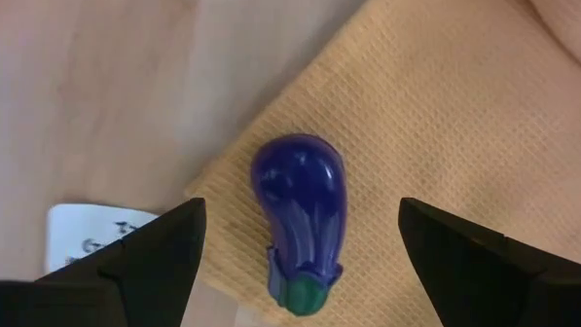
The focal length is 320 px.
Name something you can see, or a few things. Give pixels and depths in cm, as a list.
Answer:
- small white tag (94, 238): 13.5 cm
- orange cloth (439, 129): 14.6 cm

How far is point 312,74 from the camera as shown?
132 millimetres

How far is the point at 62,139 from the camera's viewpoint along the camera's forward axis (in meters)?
0.13

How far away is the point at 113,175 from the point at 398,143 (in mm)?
126

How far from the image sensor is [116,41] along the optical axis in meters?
0.13

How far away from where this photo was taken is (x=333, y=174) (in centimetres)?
11.7

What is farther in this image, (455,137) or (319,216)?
(455,137)

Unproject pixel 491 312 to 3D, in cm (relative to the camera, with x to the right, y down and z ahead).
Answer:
(4.4, 3.3, 7.1)

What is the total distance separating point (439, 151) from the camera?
0.483 ft

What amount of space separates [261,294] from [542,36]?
173mm

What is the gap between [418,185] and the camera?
14.9cm

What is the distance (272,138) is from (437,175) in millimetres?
79

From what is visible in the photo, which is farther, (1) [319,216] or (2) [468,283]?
(1) [319,216]

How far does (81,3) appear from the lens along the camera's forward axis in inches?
4.82

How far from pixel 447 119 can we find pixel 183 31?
122mm

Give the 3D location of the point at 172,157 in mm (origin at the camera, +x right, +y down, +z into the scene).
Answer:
(-51, -3, 136)

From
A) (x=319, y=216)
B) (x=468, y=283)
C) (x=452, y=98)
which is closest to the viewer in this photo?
(x=468, y=283)

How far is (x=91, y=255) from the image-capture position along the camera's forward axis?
64 millimetres
